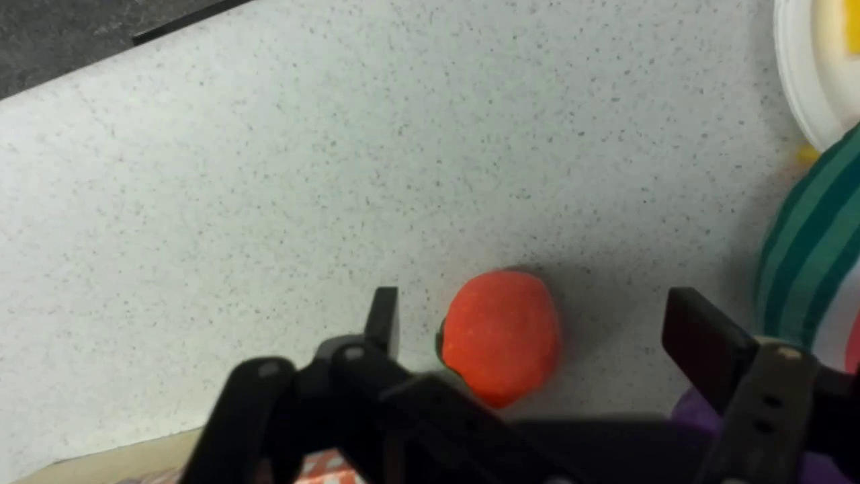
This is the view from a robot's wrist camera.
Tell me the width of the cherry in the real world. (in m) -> 0.053 m
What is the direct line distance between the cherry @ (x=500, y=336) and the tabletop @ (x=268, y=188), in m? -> 0.131 m
